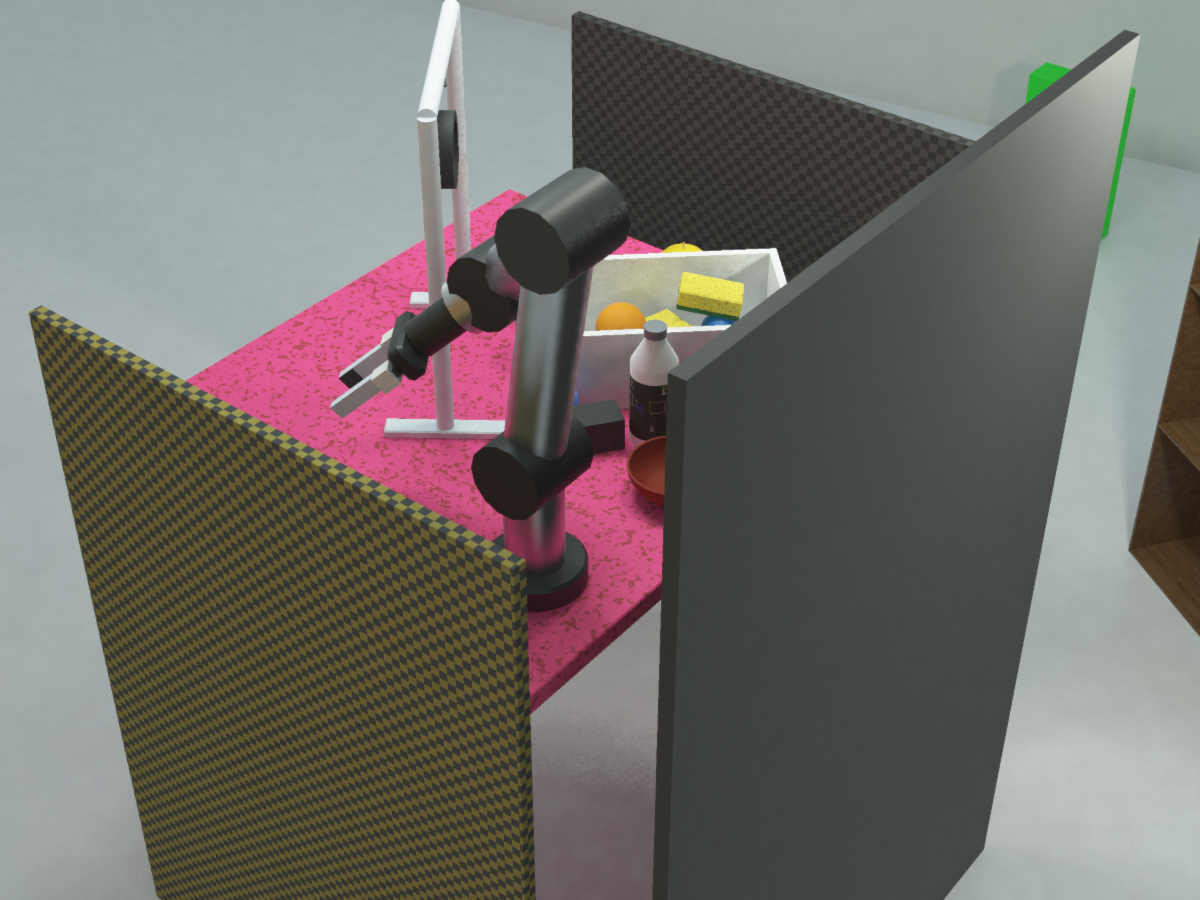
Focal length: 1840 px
### Work out how far the bottle at pixel (650, 383) is from the camera's viewpoint. Answer in centimeters. Leave out the unit.
234

### Which lies at a shorter distance from the camera: the spot at (932, 91) or the sponge at pixel (710, 296)?
sponge at pixel (710, 296)

### What's the z-distance of the spot at (722, 296) from the camera, in centimeters? Leave out the unit.
251

### From where this photo was taken, how far away is the spot at (140, 717), in centimeters? Leave out the unit.
265

### So which is further, the spot at (537, 598) or the spot at (1109, 397)?
spot at (1109, 397)

### So how far is the sponge at pixel (710, 296) from the bottle at pixel (650, 383), in centimeters? Leave out the unit.
23

### Report the depth value at the spot at (354, 709). Answer in centimeters. Leave out the unit.
224

